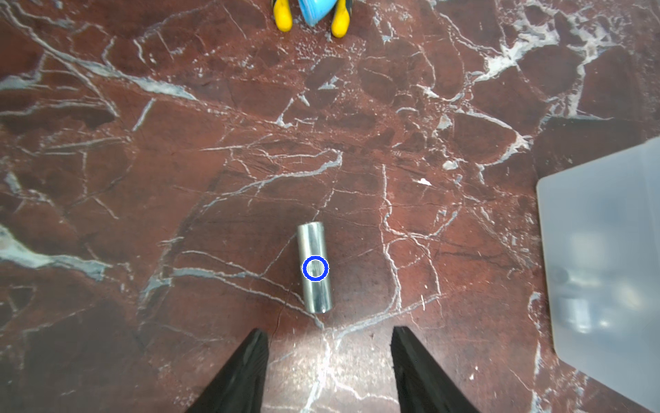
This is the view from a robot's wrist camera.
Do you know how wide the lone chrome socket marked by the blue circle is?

Around 16 mm

